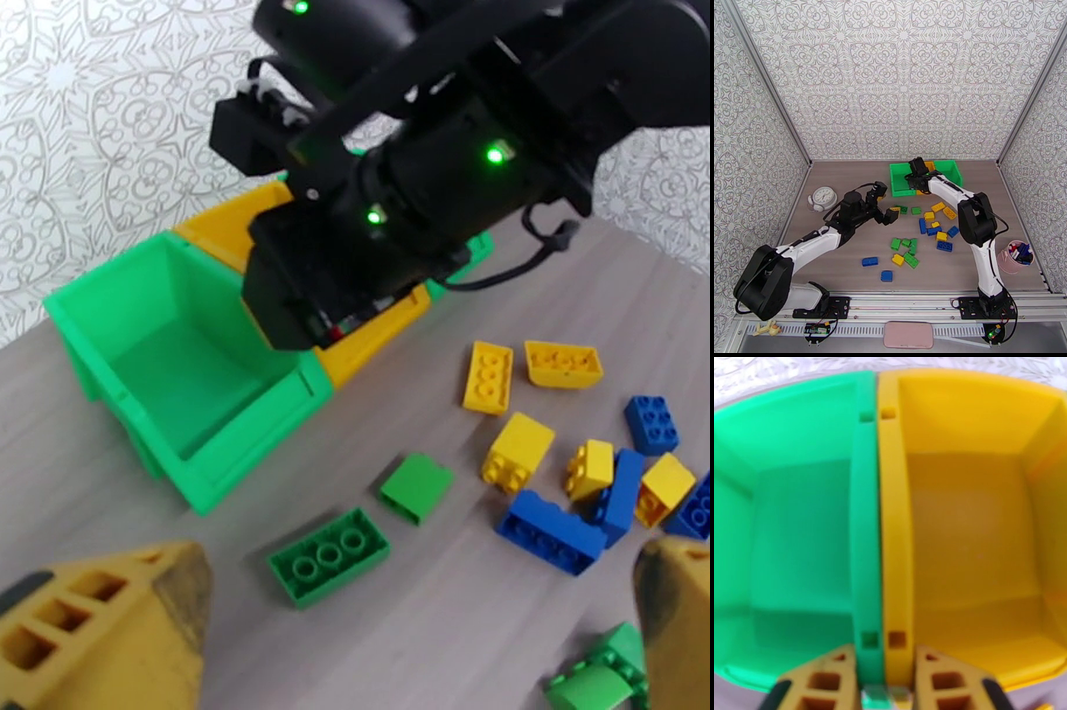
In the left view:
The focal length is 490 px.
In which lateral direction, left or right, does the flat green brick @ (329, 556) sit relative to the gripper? left
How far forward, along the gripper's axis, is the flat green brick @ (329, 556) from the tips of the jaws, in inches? 4.4in
